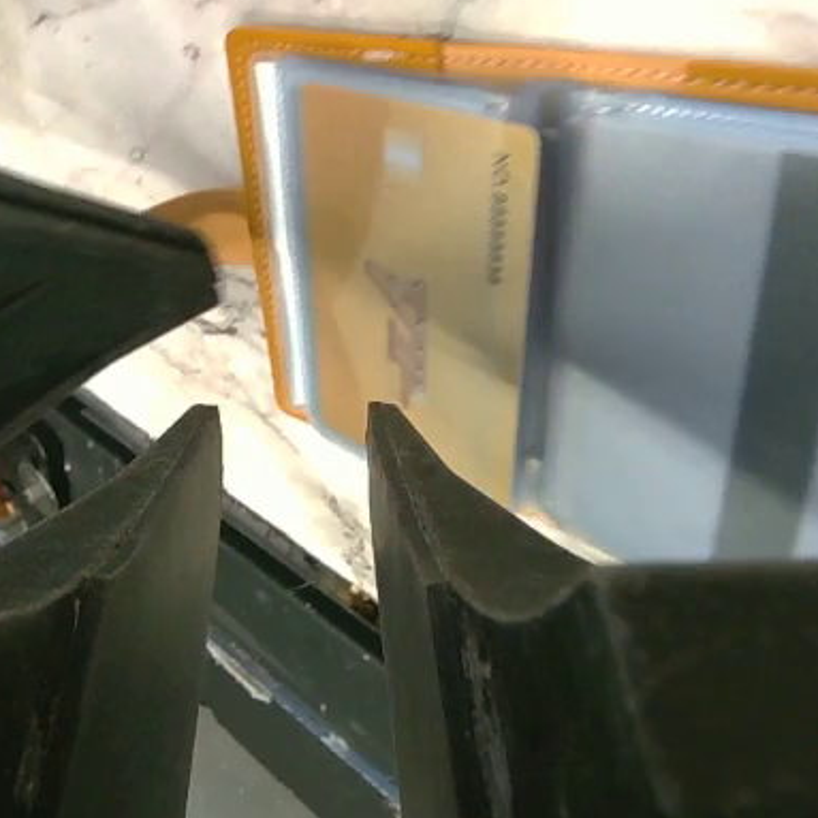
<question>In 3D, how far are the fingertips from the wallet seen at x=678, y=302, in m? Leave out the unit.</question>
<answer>0.068</answer>
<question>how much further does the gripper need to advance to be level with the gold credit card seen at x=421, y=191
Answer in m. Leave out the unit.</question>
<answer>0.039</answer>
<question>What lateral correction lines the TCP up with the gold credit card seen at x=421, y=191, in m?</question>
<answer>right by 0.025</answer>
